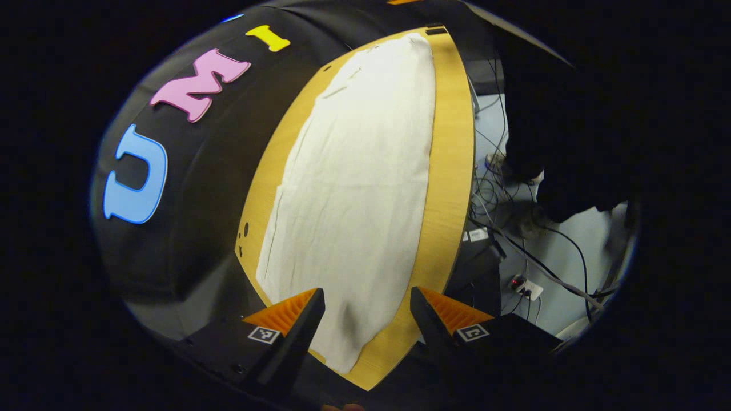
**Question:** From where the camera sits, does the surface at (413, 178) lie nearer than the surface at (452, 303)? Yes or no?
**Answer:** no

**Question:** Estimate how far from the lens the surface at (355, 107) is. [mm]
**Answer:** It's 317 millimeters away.

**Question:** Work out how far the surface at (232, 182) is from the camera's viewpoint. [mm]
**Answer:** Estimated at 551 millimeters.

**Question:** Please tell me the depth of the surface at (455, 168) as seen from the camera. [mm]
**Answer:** 173 millimeters or so.

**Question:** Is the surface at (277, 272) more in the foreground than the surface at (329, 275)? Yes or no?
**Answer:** no

